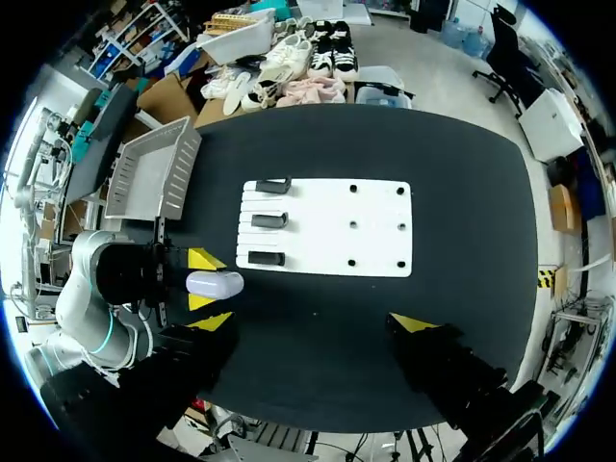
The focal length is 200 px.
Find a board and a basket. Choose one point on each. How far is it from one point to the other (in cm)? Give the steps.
Board: at (332, 242), depth ≈ 32.4 cm
Basket: at (145, 173), depth ≈ 44.1 cm
Offset in the image plane ≈ 58.0 cm
Depth offset = 44.1 - 32.4 = 11.7 cm
Straight-line distance = sqrt(offset in the image plane^2 + depth offset^2) = sqrt(58.0^2 + 11.7^2) = 59.2 cm
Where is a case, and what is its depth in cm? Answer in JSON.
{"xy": [217, 283], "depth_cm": 15.9}
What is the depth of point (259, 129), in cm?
38.0
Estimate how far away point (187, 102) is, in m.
0.97
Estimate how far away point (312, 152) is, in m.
0.35
